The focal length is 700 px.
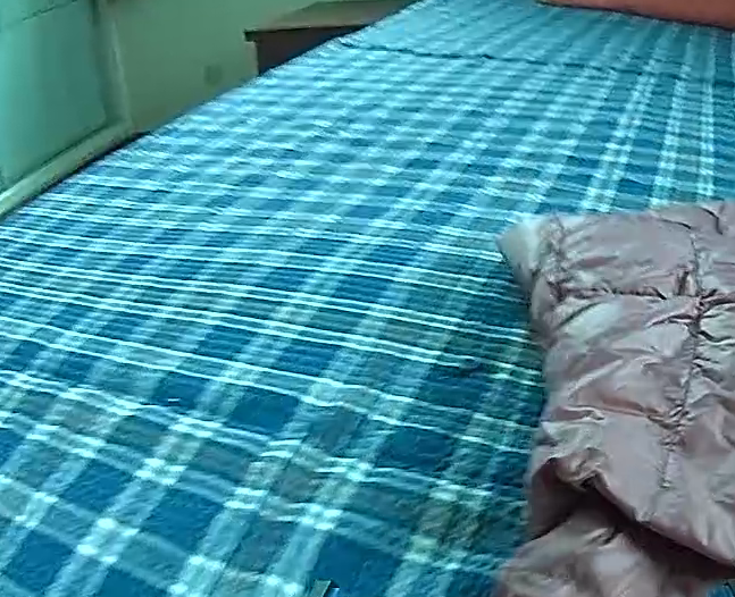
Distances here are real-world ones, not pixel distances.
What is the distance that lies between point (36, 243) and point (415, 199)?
238mm

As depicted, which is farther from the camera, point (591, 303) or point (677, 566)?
point (591, 303)

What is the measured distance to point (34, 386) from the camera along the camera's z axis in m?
0.278

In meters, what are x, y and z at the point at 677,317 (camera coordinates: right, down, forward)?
(0.107, 0.004, 0.227)

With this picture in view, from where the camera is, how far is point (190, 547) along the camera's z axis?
0.197m

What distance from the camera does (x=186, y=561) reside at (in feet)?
0.633

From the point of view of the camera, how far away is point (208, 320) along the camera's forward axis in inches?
11.98

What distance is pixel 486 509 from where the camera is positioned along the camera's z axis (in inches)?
7.79

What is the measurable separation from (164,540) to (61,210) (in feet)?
1.039

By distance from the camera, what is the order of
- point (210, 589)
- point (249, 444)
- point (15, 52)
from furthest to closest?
point (15, 52) → point (249, 444) → point (210, 589)

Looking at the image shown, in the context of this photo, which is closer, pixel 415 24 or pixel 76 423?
pixel 76 423

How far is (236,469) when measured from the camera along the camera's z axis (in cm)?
22.4

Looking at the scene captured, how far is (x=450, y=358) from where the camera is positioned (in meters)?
0.263

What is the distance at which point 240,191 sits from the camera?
434 millimetres

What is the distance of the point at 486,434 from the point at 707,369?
75mm

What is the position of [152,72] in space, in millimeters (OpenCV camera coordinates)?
(-728, -754, 2159)

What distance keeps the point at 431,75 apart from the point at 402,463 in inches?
20.10

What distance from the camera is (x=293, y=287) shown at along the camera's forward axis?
31.9cm

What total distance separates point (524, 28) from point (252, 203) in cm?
62.5

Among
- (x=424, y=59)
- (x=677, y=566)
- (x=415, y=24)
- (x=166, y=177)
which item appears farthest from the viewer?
(x=415, y=24)

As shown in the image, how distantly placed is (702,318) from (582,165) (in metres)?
0.229

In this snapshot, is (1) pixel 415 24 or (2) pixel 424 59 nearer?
(2) pixel 424 59

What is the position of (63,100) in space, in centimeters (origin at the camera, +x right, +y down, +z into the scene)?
(-100.1, -66.1, 205.7)
